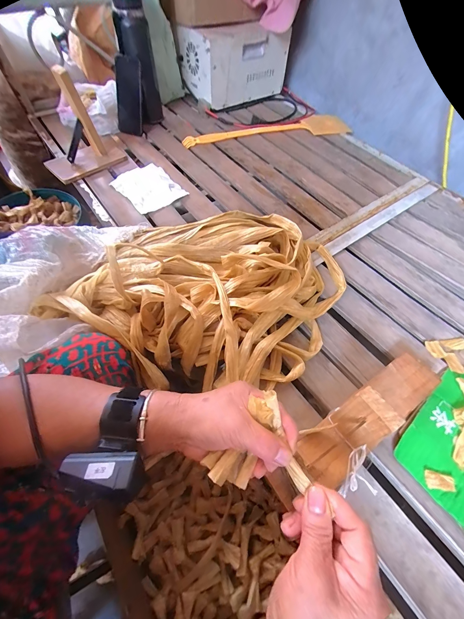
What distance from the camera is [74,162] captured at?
606 millimetres

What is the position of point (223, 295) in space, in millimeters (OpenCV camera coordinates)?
(-12, -21, 386)

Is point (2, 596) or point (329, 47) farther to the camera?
point (329, 47)

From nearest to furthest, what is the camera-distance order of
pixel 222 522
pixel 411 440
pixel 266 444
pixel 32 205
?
pixel 266 444
pixel 411 440
pixel 222 522
pixel 32 205

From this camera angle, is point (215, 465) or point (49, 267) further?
point (49, 267)

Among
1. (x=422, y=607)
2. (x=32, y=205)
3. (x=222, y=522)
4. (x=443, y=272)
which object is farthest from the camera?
(x=32, y=205)

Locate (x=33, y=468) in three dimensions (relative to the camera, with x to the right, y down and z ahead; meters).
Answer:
(-0.225, 0.180, 0.287)

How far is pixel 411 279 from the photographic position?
1.643 feet

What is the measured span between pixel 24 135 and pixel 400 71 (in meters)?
1.07

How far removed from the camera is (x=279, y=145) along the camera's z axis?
0.75 meters

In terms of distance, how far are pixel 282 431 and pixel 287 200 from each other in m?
0.55

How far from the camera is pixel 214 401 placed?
0.821 ft

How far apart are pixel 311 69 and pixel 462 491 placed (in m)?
1.17

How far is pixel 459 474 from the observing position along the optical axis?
30.9cm

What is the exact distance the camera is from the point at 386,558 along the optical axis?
275 millimetres

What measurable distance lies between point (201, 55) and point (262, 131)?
0.29 m

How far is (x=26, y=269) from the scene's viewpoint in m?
0.38

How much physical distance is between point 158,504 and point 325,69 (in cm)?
124.7

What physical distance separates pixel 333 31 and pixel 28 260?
1039mm

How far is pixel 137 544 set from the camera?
39.9 cm

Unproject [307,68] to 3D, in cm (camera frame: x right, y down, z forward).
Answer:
(25.9, -82.4, 86.6)

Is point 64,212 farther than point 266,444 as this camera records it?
Yes

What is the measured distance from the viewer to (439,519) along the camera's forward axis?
29.0cm
